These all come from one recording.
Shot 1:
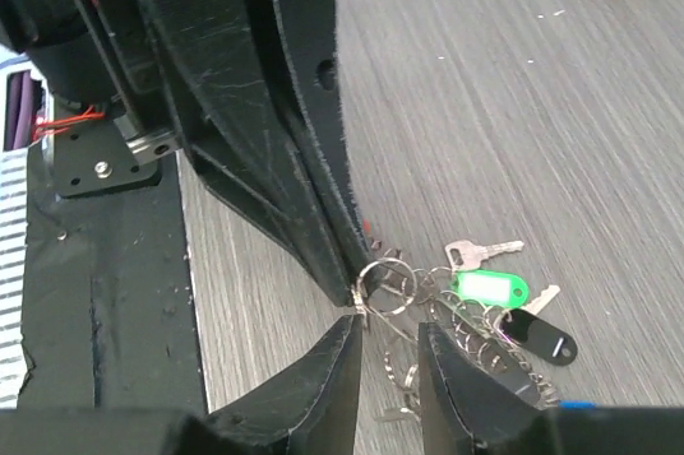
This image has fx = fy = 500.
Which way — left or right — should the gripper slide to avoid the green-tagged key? left
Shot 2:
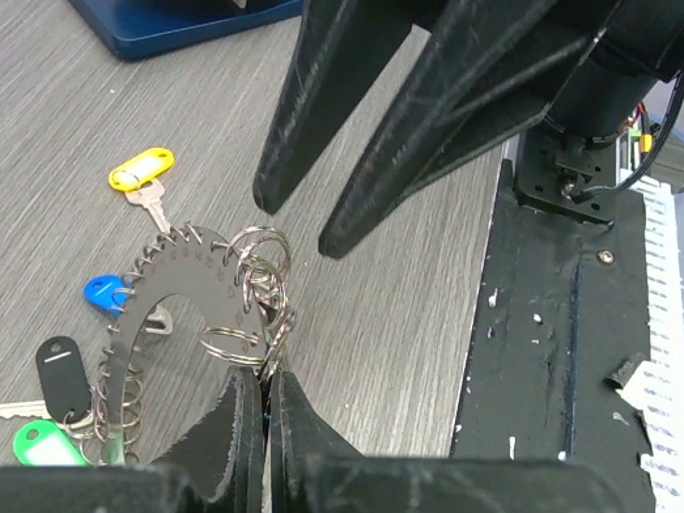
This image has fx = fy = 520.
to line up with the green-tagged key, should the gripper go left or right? left
